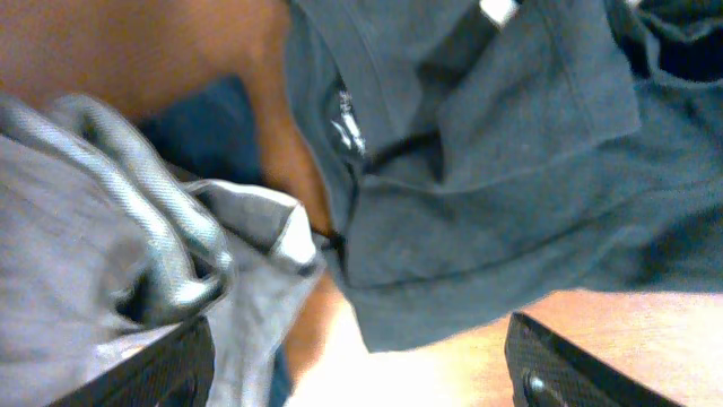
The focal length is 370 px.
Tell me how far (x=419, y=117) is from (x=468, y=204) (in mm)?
58

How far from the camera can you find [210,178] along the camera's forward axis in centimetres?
26.2

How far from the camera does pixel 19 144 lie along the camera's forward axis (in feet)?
0.675

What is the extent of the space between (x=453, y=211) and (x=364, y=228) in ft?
0.189

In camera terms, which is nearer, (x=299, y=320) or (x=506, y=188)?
(x=506, y=188)

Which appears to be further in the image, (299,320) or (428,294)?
(299,320)

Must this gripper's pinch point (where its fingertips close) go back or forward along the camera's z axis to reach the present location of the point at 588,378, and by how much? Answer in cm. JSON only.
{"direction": "back", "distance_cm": 3.3}

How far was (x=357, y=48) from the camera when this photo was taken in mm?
207

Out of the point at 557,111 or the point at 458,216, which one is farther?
the point at 458,216

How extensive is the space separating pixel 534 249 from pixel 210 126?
0.225 metres

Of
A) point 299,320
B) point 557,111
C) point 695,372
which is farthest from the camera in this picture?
point 299,320

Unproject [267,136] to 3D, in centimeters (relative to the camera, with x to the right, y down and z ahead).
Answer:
(-6.9, -4.9, 26.5)

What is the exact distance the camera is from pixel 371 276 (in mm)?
235

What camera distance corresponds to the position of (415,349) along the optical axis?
0.261 m

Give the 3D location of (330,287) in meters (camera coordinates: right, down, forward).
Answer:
(-0.024, 0.062, 0.274)

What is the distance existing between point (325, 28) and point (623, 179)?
0.178m

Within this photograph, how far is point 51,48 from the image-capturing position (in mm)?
317

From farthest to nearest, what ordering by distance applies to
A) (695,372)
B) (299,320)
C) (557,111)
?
1. (299,320)
2. (695,372)
3. (557,111)

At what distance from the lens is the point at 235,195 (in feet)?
0.794

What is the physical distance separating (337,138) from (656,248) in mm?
186

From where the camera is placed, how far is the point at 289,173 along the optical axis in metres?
0.264

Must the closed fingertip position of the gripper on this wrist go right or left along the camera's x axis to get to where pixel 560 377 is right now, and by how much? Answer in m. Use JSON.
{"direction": "right", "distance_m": 0.039}

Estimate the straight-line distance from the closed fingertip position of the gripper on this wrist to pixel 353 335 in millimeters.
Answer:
191

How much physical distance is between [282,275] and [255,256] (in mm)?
22

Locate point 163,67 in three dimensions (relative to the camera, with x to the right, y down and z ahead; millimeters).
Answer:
(-155, -106, 282)

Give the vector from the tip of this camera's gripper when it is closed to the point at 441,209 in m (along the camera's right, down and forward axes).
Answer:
(0.047, -0.030, 0.123)

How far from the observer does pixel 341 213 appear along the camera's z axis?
242 mm
